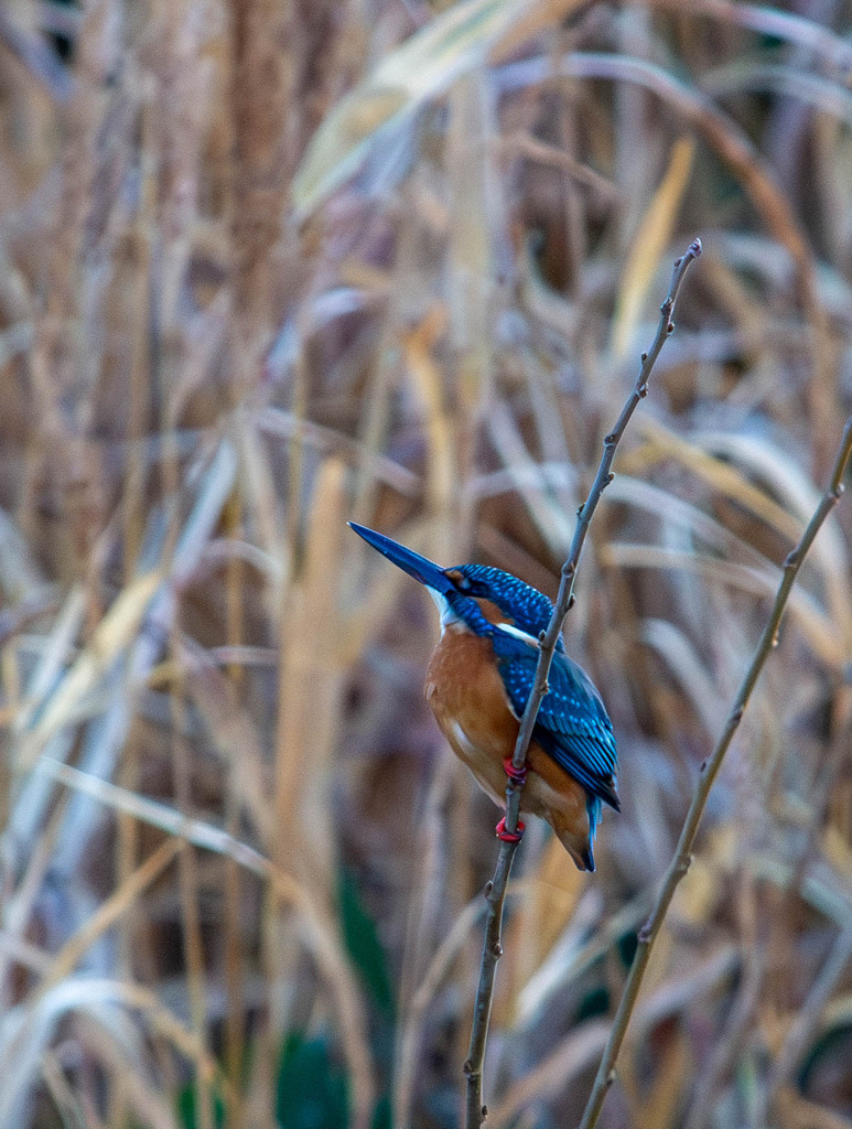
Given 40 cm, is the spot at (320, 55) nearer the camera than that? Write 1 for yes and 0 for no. 0
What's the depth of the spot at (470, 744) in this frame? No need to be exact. 61 cm
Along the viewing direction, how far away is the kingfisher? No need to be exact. 60 cm
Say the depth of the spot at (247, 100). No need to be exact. 70 cm
